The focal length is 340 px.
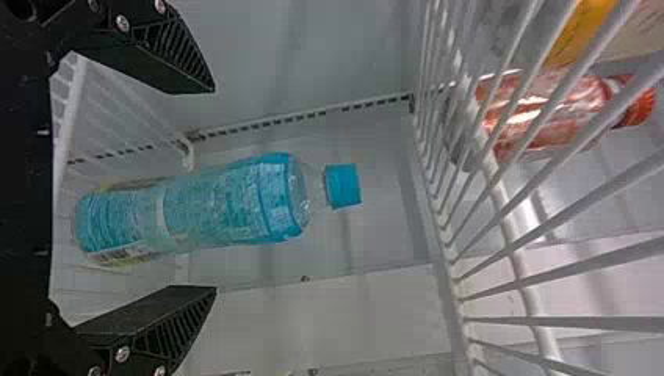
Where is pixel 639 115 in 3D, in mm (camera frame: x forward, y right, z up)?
(233, 209, 49)

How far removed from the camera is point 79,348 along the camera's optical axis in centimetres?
8.4

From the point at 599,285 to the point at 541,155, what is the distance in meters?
0.170

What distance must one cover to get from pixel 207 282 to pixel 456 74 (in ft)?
1.097

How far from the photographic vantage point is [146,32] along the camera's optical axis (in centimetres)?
11.9

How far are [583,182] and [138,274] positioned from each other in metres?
0.479

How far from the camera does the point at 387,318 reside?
335 millimetres

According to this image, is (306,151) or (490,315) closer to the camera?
(490,315)

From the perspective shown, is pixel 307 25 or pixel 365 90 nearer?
pixel 307 25

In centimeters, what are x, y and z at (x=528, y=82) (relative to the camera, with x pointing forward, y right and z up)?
(12.6, 7.1, 3.9)

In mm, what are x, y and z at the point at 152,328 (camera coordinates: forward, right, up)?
(113, -62, -47)

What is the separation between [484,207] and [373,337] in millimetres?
183

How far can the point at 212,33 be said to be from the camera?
0.287m

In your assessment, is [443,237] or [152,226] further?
[443,237]

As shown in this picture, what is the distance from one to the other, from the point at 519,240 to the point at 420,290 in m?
0.203

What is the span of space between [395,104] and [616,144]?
0.839ft

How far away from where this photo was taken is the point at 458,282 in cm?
31.2

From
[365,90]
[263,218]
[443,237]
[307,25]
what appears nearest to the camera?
[263,218]

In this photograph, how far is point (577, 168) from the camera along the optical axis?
0.383 m

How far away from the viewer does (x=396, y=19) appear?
0.297 meters

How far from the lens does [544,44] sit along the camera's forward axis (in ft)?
0.359

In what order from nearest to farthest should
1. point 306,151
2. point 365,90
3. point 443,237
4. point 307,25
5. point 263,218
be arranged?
point 263,218 < point 307,25 < point 443,237 < point 365,90 < point 306,151

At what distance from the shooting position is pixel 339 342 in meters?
0.333
